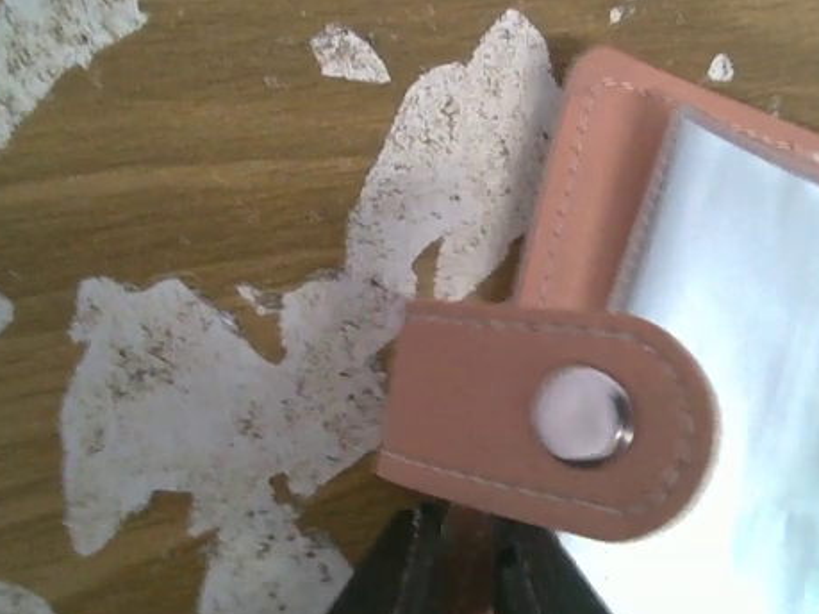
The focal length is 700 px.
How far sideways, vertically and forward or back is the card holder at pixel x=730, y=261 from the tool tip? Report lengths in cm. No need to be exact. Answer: right by 4, up by 3 and forward by 2
